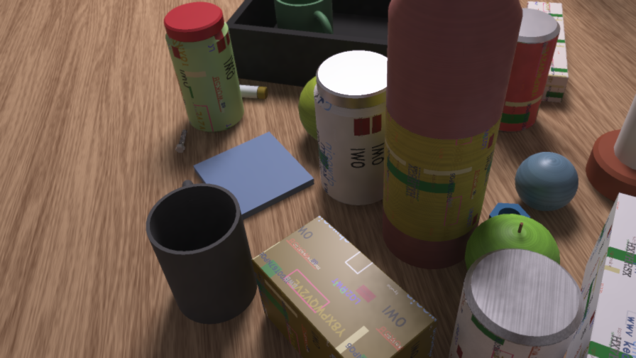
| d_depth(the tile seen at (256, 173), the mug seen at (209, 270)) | 16.8 centimetres |
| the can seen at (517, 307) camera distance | 34.9 centimetres |
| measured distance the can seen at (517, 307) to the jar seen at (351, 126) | 21.1 centimetres |
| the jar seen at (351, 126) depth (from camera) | 48.8 centimetres |
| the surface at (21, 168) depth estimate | 64.1 centimetres |
